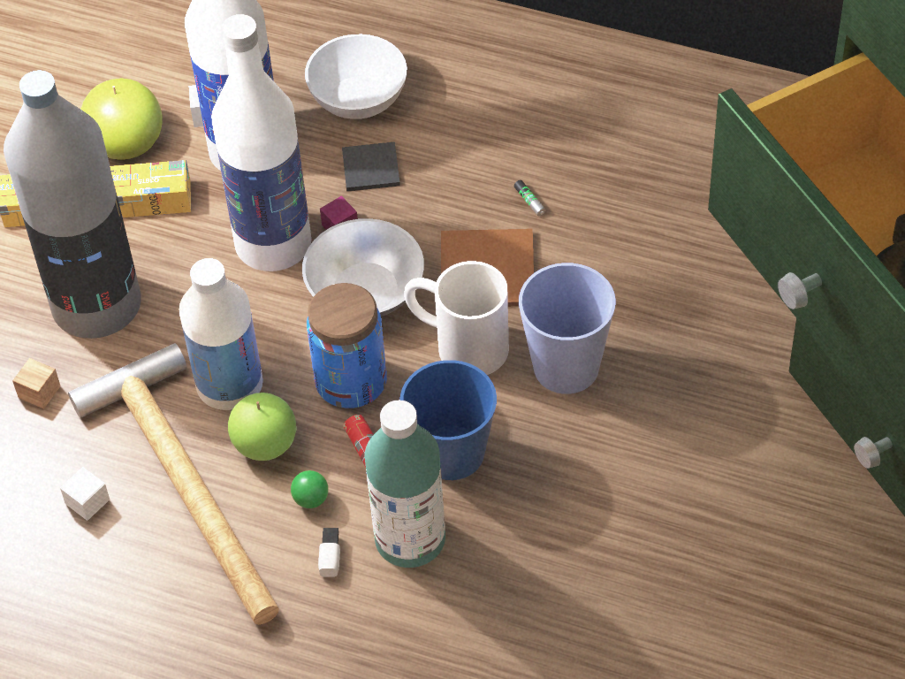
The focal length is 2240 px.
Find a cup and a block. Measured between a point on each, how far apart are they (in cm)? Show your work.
Cup: pixel (567, 315), depth ≈ 209.9 cm
Block: pixel (36, 383), depth ≈ 208.6 cm
Difference across the image ≈ 49.9 cm
Depth difference = 209.9 − 208.6 = 1.3 cm
Distance = √(difference across the image² + depth difference²) = √(49.9² + 1.3²) = 49.9 cm
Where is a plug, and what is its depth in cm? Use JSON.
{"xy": [329, 553], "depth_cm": 198.1}
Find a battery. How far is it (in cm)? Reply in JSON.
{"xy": [529, 198], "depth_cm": 222.2}
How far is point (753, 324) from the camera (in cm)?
213.3
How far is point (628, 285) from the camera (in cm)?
216.6
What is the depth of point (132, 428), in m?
2.09
